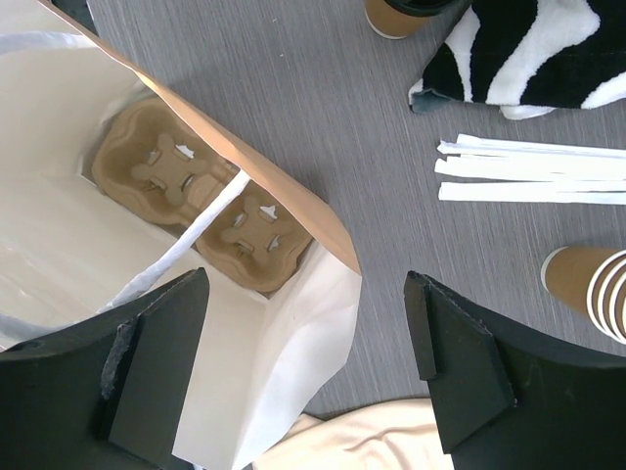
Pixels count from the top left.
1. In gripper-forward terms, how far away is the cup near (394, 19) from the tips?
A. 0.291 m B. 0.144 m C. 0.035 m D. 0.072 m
A
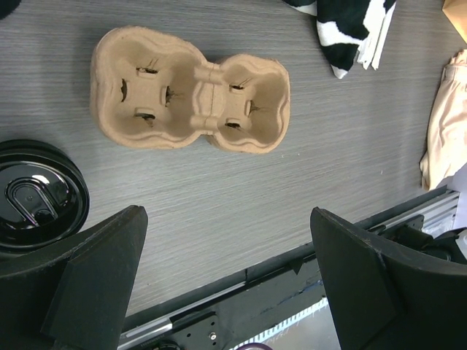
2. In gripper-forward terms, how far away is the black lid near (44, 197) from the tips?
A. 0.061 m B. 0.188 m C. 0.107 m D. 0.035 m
A
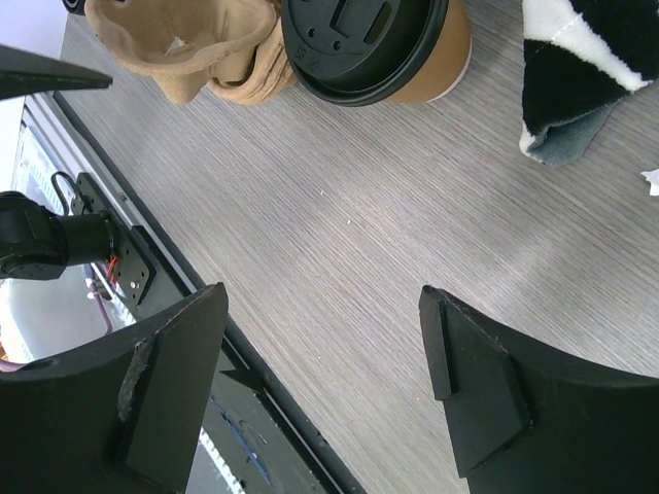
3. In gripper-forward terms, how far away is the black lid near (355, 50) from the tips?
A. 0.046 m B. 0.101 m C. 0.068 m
B
